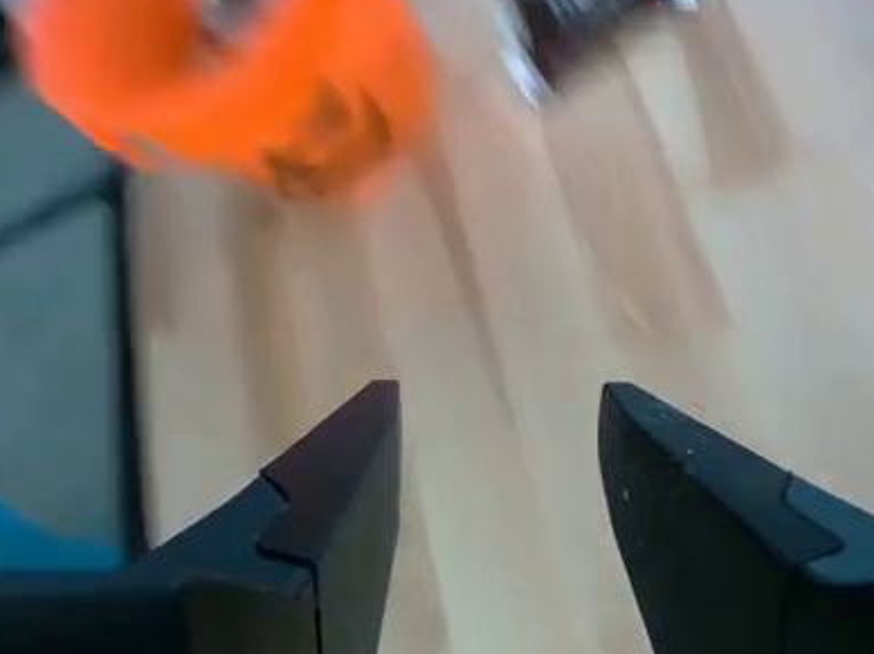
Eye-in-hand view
The TCP reaches the orange plastic cup located at (x=286, y=111) after a tool-frame translation of 7.0 cm left, 2.6 cm up and 17.5 cm forward.
